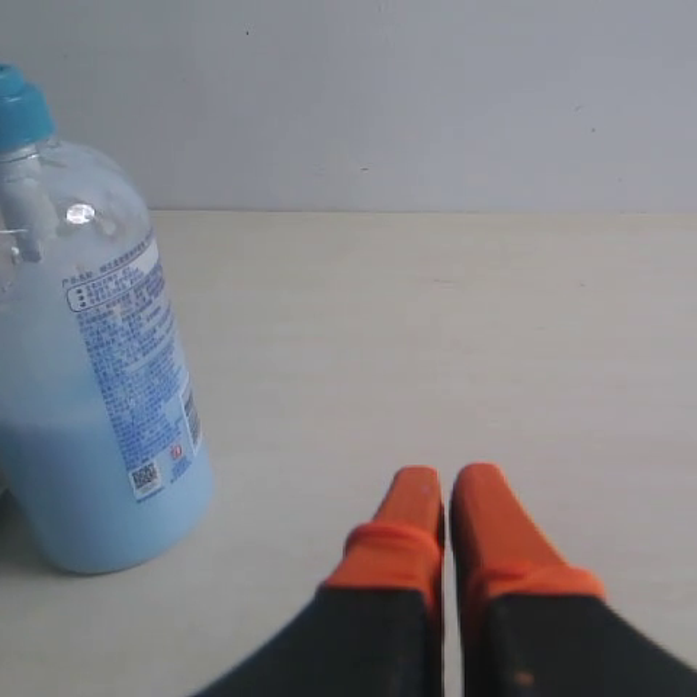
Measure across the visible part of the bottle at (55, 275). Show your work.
Actual size ~ 22.0 cm
Edge pixels: (8, 66), (122, 570)
Apparent size = sqrt((122 - 8)**2 + (570 - 66)**2) = 517 px
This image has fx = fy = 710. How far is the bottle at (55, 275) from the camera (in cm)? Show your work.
Distance from the camera = focal length * actual size / apparent size = 710 * 22.0 / 517 = 30.2 cm
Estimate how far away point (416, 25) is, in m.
0.582
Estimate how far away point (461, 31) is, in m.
0.584
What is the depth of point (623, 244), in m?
0.612
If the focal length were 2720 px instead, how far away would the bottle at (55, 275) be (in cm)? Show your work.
Distance from the camera = focal length * actual size / apparent size = 2720 * 22.0 / 517 = 115.7 cm
